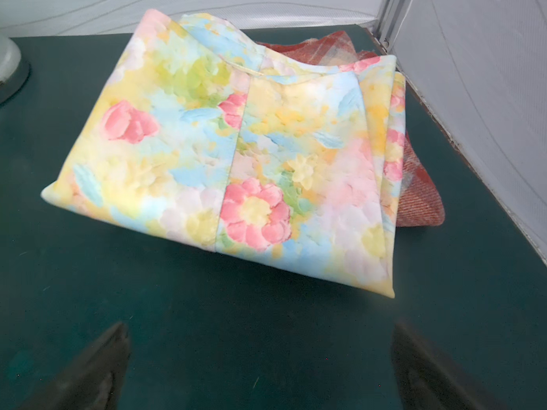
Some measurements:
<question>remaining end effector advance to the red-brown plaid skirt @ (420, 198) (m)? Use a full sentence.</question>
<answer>For the fingertips to be even with the red-brown plaid skirt @ (420, 198), the arm must advance 0.129 meters.</answer>
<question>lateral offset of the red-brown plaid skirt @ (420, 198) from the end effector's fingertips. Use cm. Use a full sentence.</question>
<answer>The lateral shift required before the jaws line up with the red-brown plaid skirt @ (420, 198) is 13.7 centimeters to the right.</answer>
